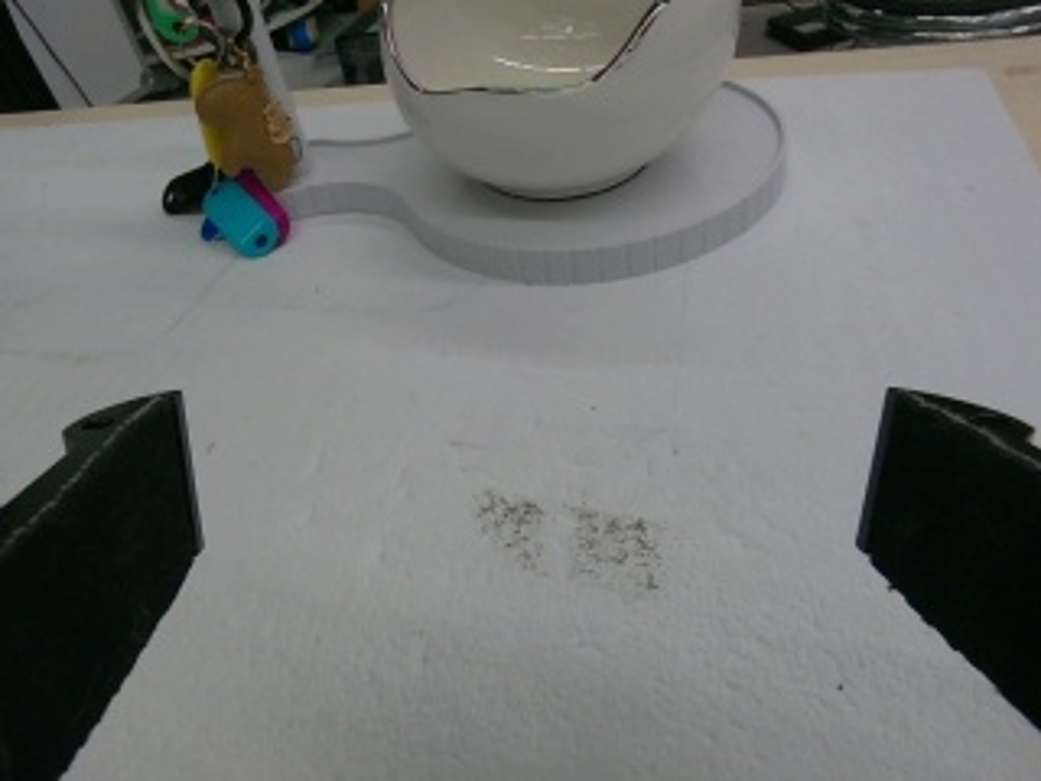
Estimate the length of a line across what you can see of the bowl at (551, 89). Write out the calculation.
Actual size: about 11.4 cm
Edges: (395, 99), (707, 99)
Apparent size = 707 - 395 = 312 px
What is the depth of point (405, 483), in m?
0.21
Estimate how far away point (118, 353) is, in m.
0.29
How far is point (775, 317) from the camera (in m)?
0.23
